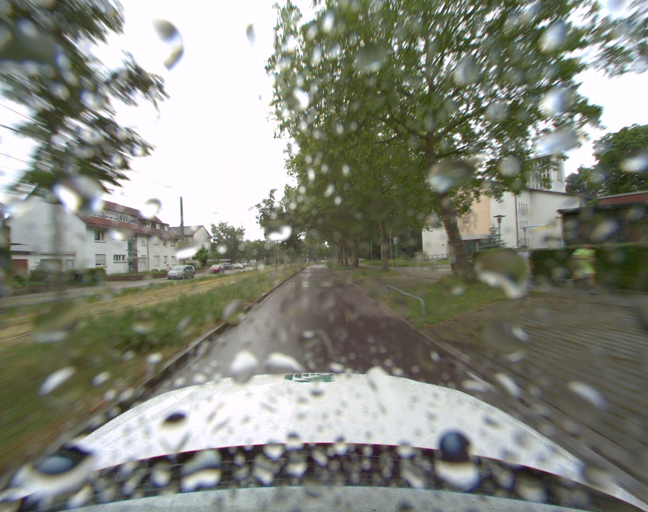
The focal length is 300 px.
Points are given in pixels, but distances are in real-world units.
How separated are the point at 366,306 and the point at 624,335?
5.77m

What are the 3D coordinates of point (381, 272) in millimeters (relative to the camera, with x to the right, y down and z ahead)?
(4639, 1365, 25582)

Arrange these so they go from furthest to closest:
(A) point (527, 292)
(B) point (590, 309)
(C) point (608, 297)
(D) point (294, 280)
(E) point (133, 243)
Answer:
(E) point (133, 243)
(D) point (294, 280)
(A) point (527, 292)
(C) point (608, 297)
(B) point (590, 309)

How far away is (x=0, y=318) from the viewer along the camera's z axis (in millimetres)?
9574

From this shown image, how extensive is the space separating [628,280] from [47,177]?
1394cm

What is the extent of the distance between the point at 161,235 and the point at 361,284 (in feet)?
134

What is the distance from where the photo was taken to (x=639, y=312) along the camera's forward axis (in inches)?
272

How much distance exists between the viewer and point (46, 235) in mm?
31244

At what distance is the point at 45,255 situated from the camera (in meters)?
27.9

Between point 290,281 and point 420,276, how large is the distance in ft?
29.1

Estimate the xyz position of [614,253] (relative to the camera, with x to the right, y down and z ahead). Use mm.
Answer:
(9091, -74, 10258)

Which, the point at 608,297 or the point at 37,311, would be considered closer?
the point at 608,297

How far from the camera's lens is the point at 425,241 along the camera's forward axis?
72926 millimetres

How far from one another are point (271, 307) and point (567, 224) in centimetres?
1315

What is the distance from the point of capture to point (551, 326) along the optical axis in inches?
244

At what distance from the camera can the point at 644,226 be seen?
12.2 meters

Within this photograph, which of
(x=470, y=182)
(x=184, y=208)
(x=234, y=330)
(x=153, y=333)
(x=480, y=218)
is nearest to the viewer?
(x=153, y=333)

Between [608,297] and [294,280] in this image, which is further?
[294,280]

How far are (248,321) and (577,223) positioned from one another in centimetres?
1423

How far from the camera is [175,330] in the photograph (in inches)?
205

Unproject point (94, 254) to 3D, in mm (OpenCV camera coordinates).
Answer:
(-25934, -191, 32648)

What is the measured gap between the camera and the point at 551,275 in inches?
505

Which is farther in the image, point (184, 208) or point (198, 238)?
point (198, 238)
